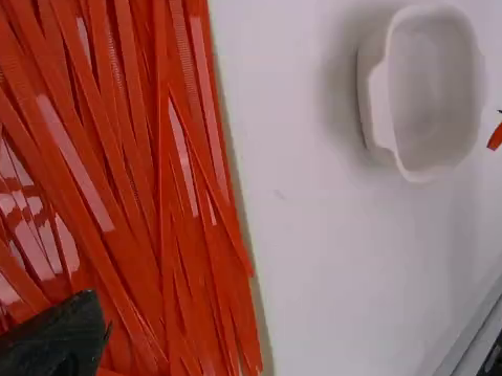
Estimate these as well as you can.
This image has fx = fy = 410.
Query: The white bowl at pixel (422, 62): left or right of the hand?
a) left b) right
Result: b) right
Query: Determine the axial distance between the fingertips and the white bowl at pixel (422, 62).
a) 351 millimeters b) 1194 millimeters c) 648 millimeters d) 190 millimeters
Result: a) 351 millimeters
